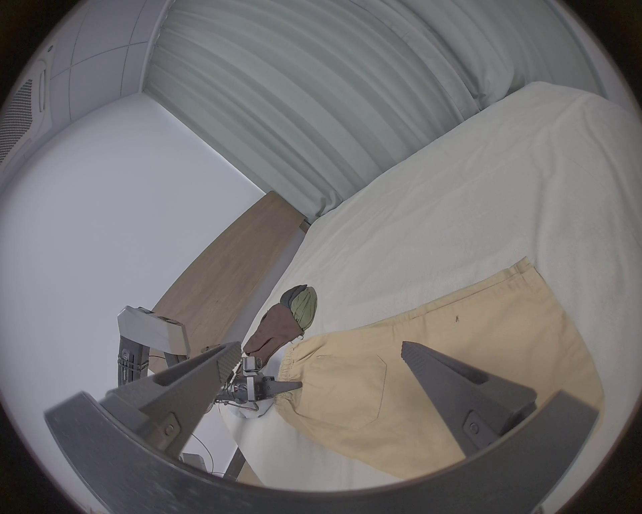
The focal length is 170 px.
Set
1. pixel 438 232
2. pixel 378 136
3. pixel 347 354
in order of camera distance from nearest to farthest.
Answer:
pixel 347 354 < pixel 438 232 < pixel 378 136

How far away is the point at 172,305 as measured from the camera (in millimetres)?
720

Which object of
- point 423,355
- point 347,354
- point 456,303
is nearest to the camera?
point 423,355

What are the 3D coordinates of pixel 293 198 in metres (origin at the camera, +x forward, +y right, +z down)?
(1.383, -0.219, -0.485)

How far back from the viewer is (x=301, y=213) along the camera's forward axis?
1.491m

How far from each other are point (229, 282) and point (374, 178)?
115.3cm

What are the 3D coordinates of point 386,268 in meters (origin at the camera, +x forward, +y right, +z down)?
(0.428, 0.169, 0.029)

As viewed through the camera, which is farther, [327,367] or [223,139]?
[223,139]

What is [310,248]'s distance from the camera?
1044 millimetres

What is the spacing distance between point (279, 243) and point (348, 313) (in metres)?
0.968

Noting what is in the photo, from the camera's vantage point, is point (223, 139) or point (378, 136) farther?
point (223, 139)

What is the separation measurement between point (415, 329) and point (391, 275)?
17.4 centimetres

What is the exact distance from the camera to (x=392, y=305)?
336mm

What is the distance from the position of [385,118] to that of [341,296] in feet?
3.380

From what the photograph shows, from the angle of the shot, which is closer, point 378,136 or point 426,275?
point 426,275

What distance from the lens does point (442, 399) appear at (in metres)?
0.051

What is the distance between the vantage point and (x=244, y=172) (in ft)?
4.345

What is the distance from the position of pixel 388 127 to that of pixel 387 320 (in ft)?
3.527

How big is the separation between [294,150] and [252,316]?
1164mm

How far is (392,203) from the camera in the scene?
65.1 cm

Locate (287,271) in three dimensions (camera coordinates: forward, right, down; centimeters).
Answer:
(107.9, -20.6, 8.6)

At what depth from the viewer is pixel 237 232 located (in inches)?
43.48

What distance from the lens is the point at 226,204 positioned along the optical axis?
1188mm
